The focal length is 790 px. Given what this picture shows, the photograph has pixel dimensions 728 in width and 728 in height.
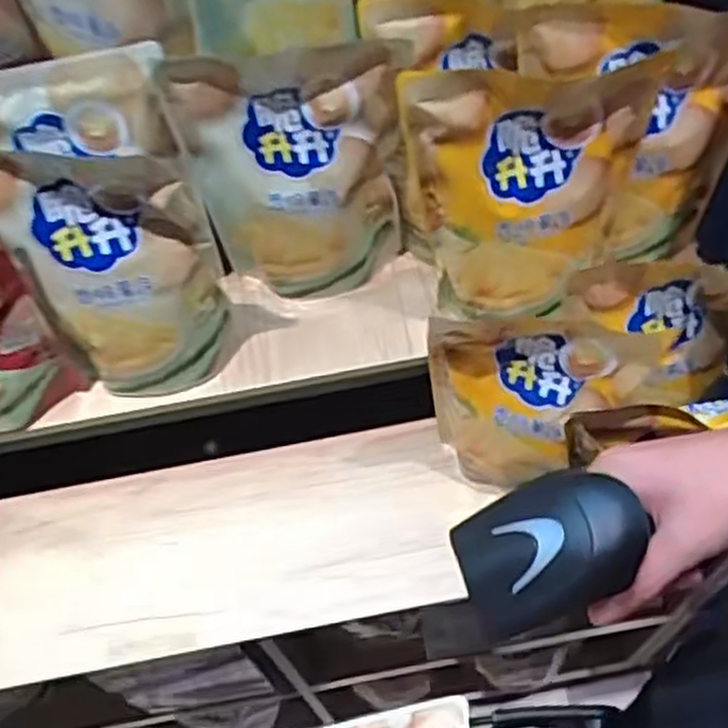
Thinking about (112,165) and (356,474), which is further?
(356,474)

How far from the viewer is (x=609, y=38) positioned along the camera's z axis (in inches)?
25.00

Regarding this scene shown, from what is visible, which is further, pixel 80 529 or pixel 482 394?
pixel 80 529

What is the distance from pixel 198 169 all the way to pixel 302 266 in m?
0.140

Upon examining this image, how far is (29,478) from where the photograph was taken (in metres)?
0.866

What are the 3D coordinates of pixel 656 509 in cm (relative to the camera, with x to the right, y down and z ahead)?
(15.4, 7.6, 41.3)

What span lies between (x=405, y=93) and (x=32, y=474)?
56.7cm

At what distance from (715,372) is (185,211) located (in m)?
0.511

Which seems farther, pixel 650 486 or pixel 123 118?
pixel 123 118

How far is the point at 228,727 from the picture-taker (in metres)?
1.152

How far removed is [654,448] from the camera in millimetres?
426

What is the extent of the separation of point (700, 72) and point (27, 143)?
0.562 meters

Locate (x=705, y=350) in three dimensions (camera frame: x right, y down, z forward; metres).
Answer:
(0.317, -0.013, 0.729)

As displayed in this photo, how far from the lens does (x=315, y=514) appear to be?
828 mm

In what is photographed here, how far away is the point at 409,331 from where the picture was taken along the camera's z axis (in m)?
0.785

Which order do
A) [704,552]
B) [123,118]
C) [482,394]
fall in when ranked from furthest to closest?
[482,394]
[123,118]
[704,552]

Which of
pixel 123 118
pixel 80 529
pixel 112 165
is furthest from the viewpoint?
pixel 80 529

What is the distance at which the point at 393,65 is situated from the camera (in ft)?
2.120

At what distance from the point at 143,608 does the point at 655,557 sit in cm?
55.5

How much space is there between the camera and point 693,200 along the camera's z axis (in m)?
0.747

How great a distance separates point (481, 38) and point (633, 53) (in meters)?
0.124

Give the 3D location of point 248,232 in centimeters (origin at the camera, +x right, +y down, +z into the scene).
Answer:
(-10.9, -12.4, 75.7)

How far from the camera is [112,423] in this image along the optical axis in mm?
794
